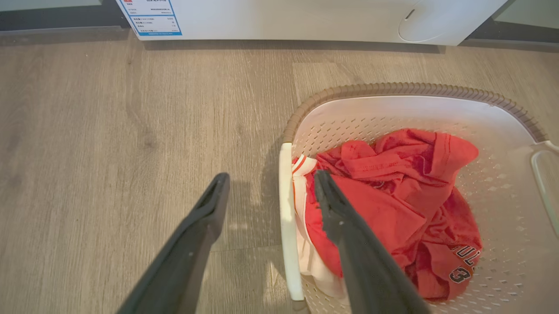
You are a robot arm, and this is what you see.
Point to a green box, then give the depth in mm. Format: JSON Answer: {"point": null, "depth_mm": null}
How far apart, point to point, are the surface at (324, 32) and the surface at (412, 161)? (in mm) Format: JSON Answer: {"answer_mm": 247}
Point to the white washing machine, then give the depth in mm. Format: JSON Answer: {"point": [284, 18], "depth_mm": 323}
